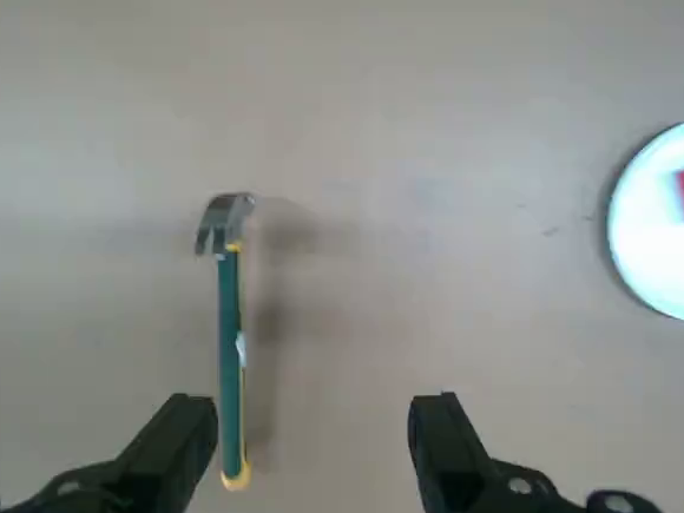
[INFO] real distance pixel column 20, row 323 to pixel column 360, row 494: 39.3 cm
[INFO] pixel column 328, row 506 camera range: 46.7 cm
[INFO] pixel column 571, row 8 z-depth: 40.8 cm
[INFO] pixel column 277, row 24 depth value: 42.5 cm
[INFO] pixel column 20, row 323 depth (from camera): 47.0 cm
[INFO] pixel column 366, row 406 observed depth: 45.5 cm
